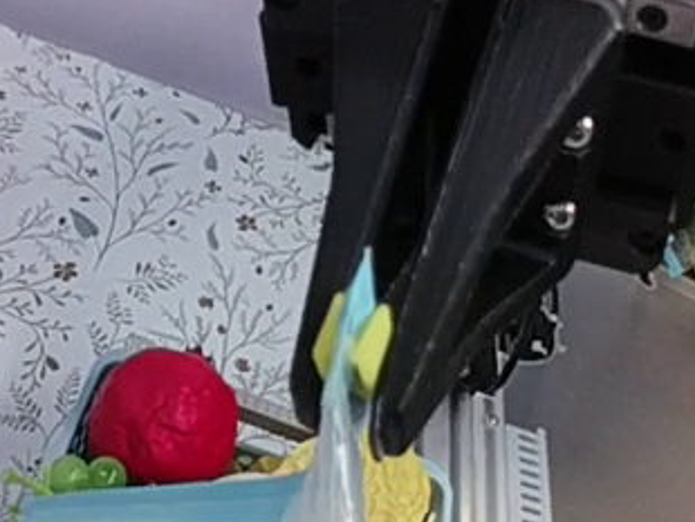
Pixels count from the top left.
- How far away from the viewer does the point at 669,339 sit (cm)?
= 76.3
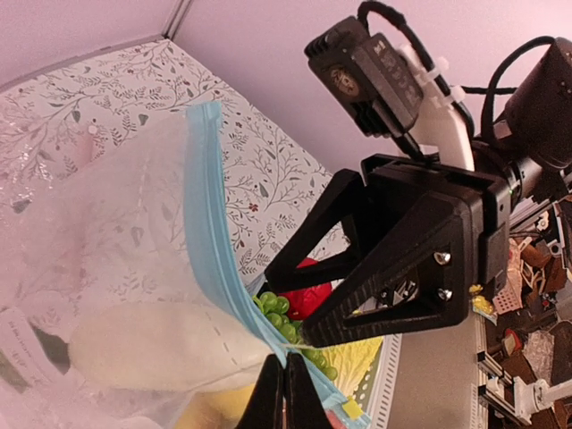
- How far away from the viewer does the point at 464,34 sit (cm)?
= 48.9
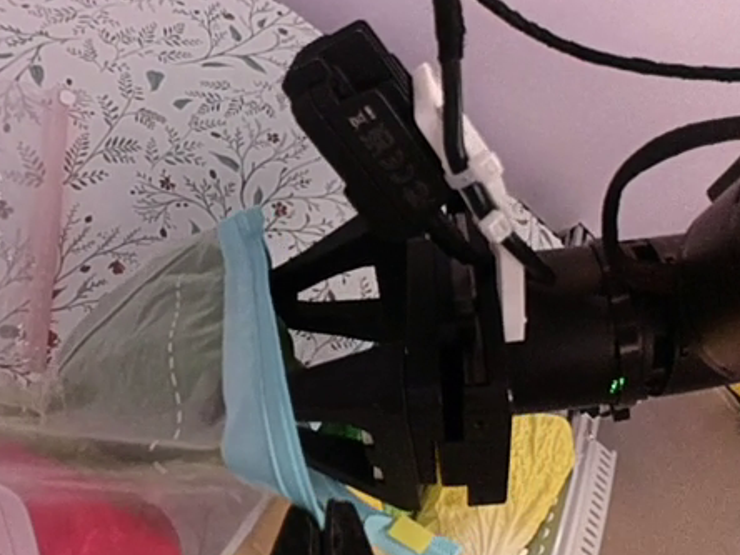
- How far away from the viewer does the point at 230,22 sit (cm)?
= 62.0
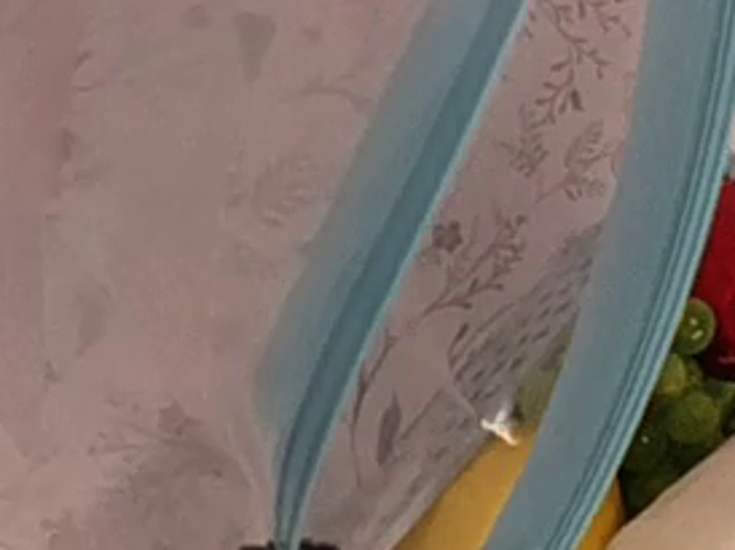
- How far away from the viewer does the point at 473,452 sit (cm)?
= 27.8
